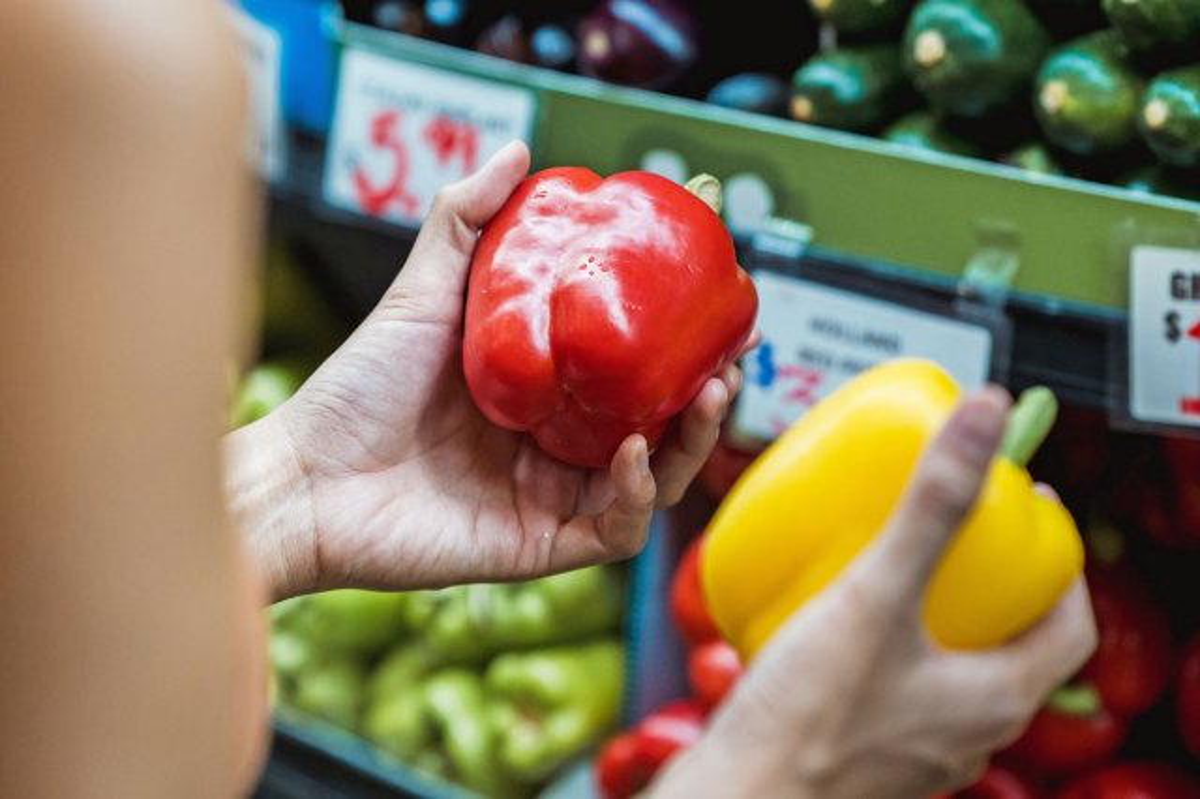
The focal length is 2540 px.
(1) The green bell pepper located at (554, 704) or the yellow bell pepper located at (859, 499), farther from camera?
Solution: the green bell pepper
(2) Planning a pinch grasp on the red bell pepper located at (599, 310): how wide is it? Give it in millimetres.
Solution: about 81 mm
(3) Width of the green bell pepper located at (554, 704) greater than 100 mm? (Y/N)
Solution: N
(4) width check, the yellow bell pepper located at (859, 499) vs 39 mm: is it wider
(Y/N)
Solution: Y
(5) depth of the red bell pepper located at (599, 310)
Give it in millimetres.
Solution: about 751 mm
